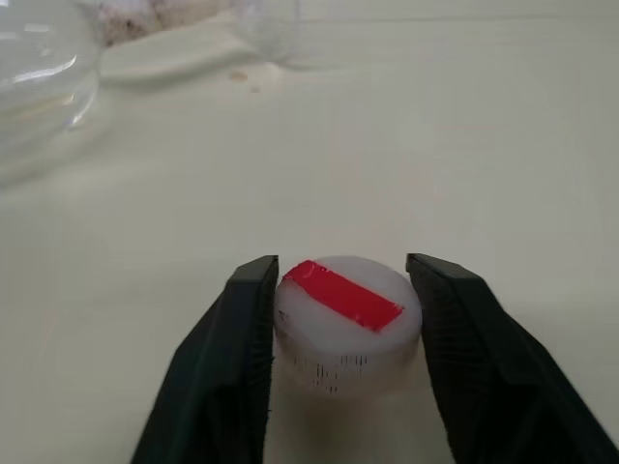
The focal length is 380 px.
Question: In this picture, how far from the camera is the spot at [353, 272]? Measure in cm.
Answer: 9.3

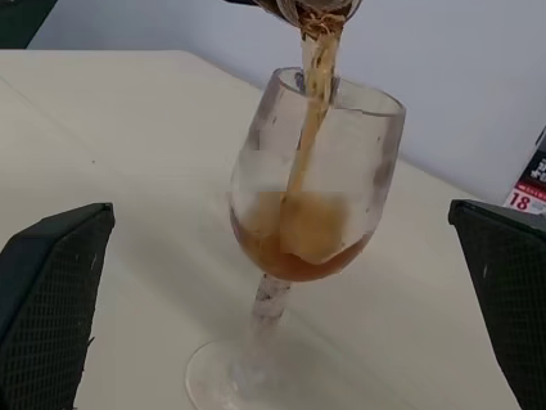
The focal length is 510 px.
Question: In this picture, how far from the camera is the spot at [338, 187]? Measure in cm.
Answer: 20.7

